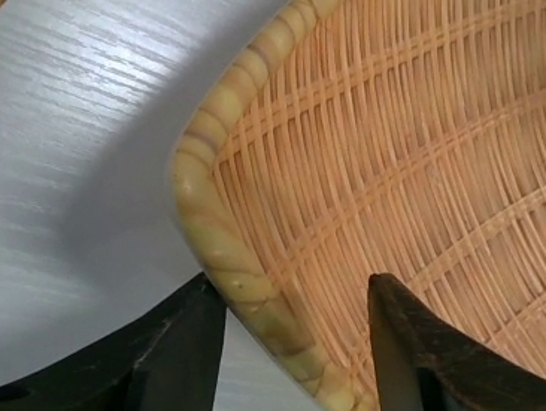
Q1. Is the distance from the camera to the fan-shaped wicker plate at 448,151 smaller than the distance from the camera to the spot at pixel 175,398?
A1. No.

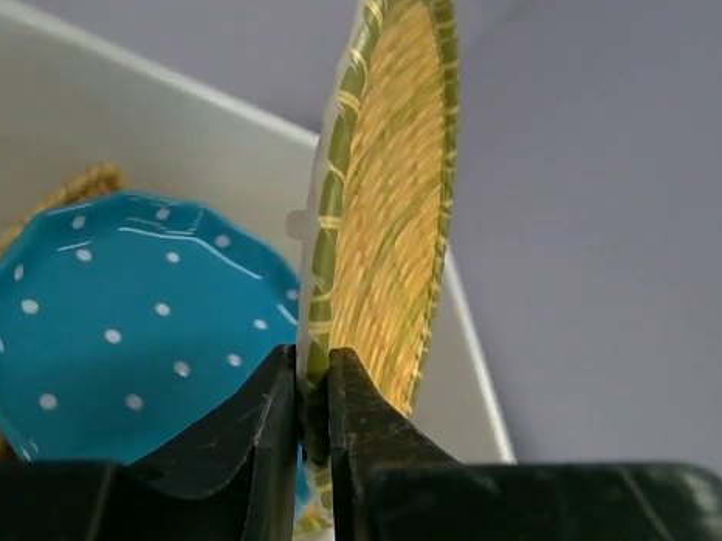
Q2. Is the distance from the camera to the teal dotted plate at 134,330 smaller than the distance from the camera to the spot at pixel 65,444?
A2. No.

